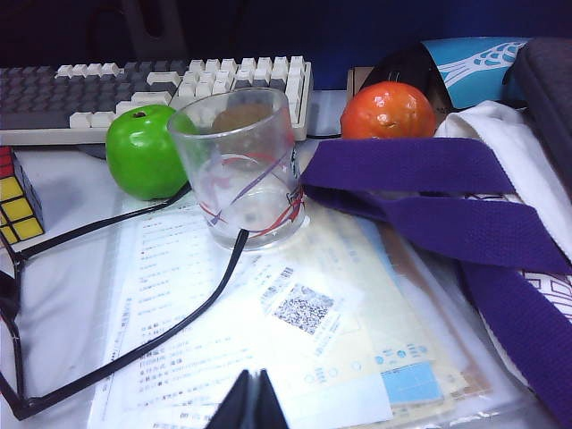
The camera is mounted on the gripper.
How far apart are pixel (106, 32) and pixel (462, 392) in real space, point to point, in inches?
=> 21.5 in
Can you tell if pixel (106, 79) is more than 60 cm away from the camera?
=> no
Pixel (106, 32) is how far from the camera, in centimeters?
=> 51.5 cm
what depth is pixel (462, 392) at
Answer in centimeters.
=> 20.3 cm
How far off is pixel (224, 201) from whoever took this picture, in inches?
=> 10.2 in
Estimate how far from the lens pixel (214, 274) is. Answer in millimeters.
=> 273 mm
